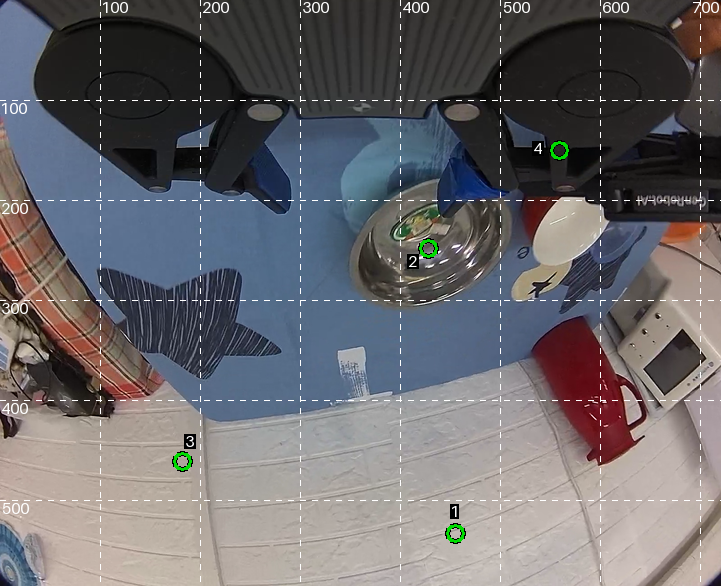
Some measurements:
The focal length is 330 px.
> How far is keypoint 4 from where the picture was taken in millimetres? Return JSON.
{"answer_mm": 65}
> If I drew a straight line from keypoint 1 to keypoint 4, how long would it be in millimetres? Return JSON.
{"answer_mm": 608}
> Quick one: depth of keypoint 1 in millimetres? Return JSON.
{"answer_mm": 456}
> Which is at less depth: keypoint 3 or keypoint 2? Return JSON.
{"answer": "keypoint 2"}
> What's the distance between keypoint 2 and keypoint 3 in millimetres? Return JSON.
{"answer_mm": 589}
